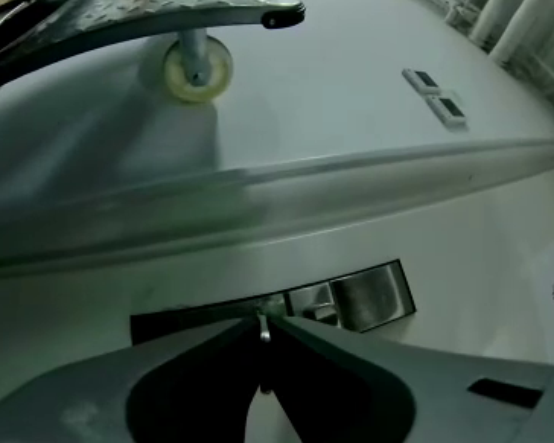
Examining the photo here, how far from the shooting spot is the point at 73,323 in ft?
0.690

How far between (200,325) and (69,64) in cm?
82.3

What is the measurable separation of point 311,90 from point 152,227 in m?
0.390

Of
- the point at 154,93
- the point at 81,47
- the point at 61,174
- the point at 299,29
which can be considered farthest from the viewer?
the point at 299,29

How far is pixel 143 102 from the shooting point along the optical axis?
0.381 metres

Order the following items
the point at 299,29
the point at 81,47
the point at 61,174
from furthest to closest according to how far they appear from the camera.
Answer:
1. the point at 299,29
2. the point at 61,174
3. the point at 81,47

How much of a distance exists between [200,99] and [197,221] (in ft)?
0.804

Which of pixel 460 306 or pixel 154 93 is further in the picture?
pixel 154 93

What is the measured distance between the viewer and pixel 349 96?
0.426 m

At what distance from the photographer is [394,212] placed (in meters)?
0.306

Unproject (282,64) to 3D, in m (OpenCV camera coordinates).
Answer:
(0.018, -0.355, 0.457)

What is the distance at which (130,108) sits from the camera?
37.3 cm

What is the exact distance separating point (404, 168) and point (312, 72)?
0.976ft

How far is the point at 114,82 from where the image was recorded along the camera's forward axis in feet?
1.334

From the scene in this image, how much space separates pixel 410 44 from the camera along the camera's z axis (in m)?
0.589

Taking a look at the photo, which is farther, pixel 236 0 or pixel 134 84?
pixel 134 84

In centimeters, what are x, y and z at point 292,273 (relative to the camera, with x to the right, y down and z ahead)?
(1.8, 5.9, 25.9)

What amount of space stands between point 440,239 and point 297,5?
0.381m

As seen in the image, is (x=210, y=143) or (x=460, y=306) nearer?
(x=460, y=306)

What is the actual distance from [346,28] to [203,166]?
2.228 feet

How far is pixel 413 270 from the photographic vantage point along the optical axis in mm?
275

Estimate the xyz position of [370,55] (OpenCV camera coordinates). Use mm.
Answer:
(261, -441, 516)

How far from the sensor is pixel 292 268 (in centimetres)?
26.2
